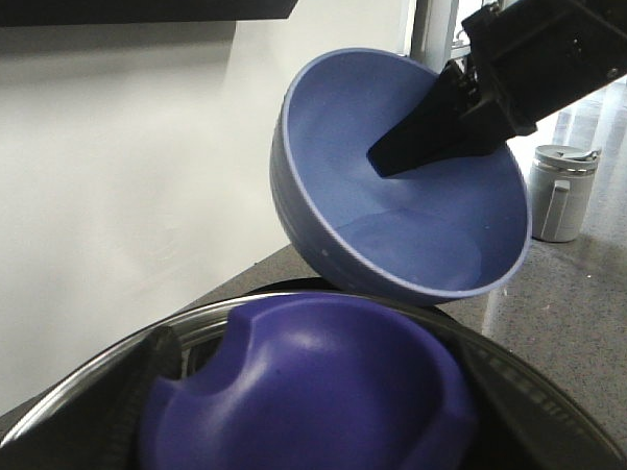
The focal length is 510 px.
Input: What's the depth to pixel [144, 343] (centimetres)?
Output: 10.4 cm
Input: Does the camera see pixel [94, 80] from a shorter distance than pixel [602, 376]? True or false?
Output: true
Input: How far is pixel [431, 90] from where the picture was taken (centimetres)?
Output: 30.4 cm
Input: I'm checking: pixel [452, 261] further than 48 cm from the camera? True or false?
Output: false
